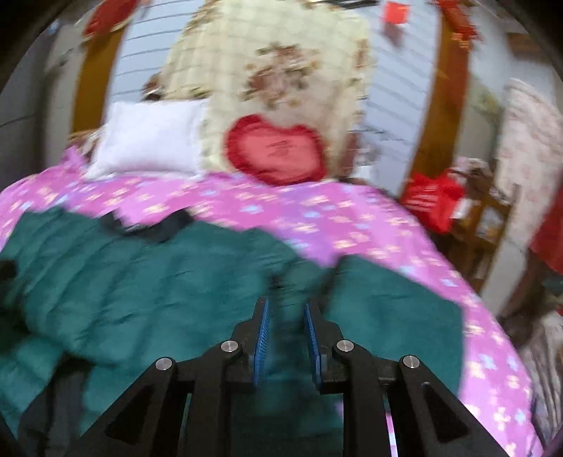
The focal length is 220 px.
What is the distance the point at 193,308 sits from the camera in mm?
151

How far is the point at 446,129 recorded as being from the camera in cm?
89.8

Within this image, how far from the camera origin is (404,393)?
0.163ft

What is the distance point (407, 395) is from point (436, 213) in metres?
1.097

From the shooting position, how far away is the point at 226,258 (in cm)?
22.5

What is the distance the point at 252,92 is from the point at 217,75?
7.04 inches

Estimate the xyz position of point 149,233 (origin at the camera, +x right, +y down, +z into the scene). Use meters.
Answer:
(-0.176, -0.021, 0.245)

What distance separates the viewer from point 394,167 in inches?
42.10

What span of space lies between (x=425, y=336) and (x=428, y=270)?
347 mm

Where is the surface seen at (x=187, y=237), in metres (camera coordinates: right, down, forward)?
(-0.122, -0.015, 0.257)

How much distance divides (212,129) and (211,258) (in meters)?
0.780

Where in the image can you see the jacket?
[140, 281]

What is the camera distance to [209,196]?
49.3 cm

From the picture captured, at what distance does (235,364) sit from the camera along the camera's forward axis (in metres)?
0.069

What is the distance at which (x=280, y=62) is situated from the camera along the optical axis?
670 mm

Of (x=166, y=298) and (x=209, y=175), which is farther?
(x=209, y=175)

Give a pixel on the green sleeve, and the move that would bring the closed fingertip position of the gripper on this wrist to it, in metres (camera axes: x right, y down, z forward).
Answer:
(285, 316), offset (0.000, 0.016, 0.036)

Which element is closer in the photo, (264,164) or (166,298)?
(166,298)

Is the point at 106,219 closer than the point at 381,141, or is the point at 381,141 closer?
the point at 106,219
